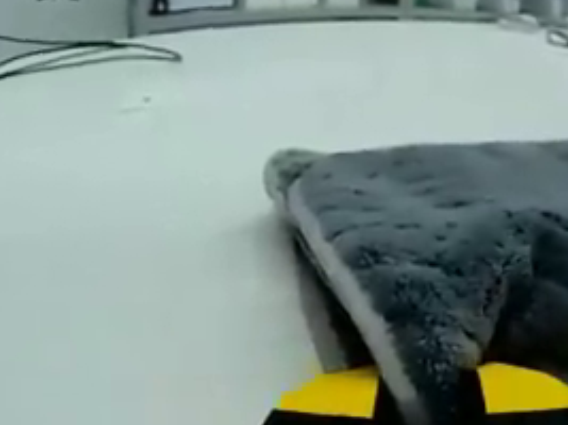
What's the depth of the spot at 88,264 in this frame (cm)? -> 19.6 cm.
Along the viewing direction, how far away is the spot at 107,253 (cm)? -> I'd estimate 20.3 cm.
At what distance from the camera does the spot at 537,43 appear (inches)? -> I'd say 34.1 in.
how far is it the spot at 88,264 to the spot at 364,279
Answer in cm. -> My estimate is 13.8 cm.
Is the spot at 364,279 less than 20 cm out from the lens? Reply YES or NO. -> YES
